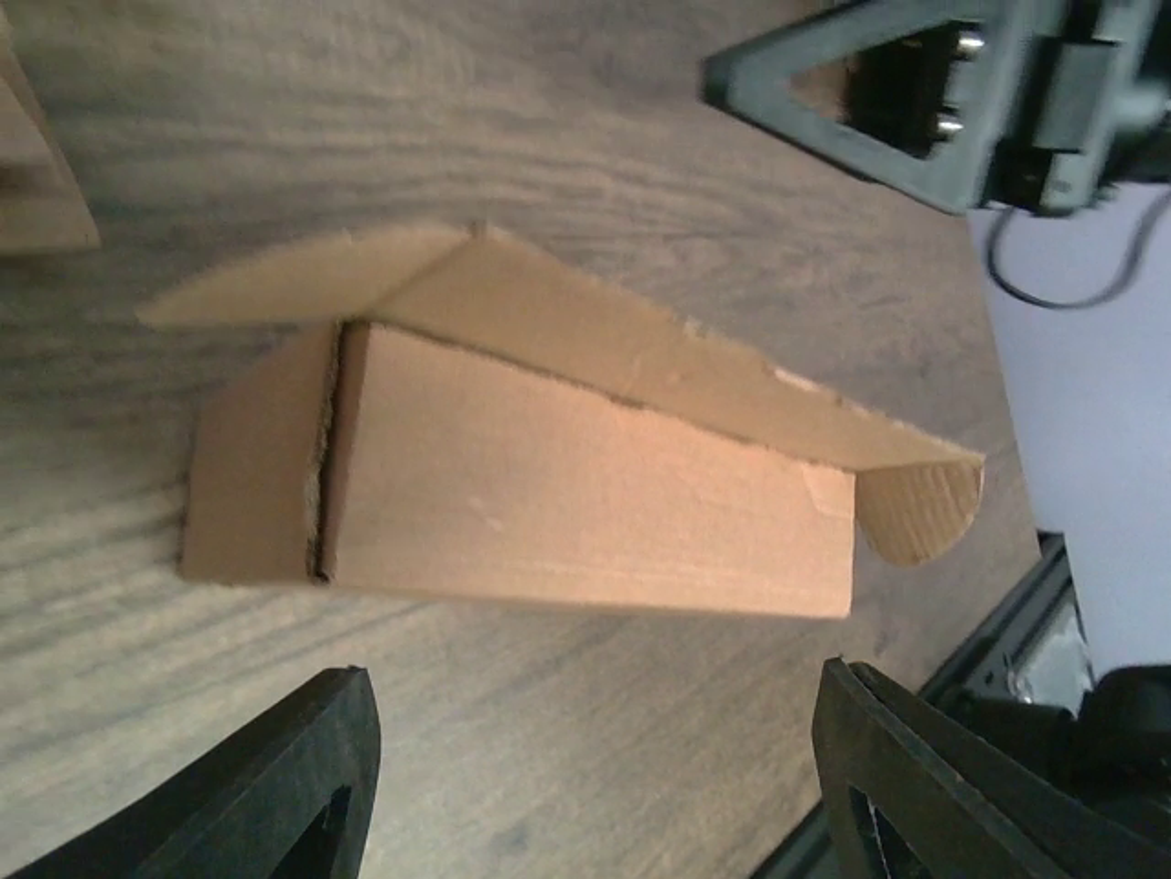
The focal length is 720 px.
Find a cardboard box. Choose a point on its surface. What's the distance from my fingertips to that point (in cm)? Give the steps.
Where the fingertips would meet: at (597, 707), depth ≈ 9.5 cm
Cardboard box: at (505, 429), depth ≈ 15.0 cm
Ahead = object depth - fingertip depth = 15.0 - 9.5 = 5.5 cm
Right of the fingertips ≈ -1.9 cm
Down from the fingertips ≈ -3.8 cm
Distance = √(ahead² + right² + down²) = √(5.5² + (-1.9)² + (-3.8)²) = 6.9 cm
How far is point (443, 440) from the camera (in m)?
0.140
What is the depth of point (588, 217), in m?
0.316
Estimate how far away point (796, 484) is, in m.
0.220
